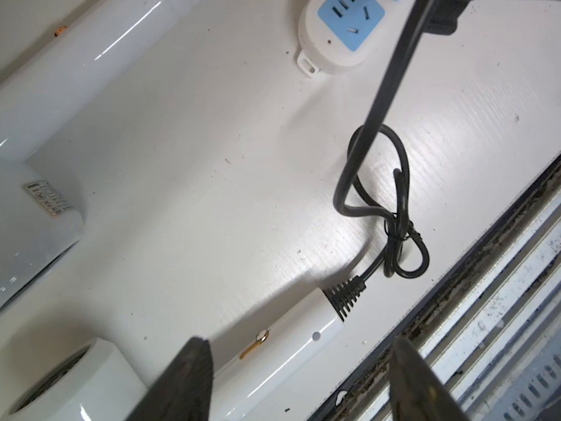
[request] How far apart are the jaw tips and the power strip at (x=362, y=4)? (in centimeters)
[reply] 19.1cm.
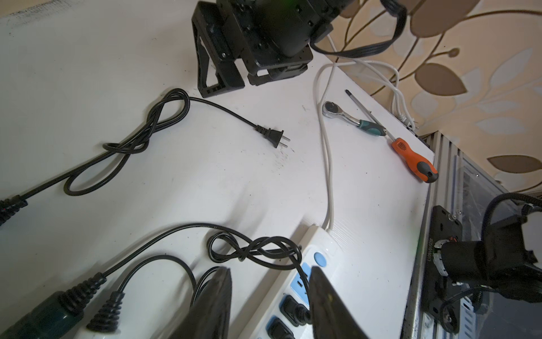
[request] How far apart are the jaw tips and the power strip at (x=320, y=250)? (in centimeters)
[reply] 18.2cm.
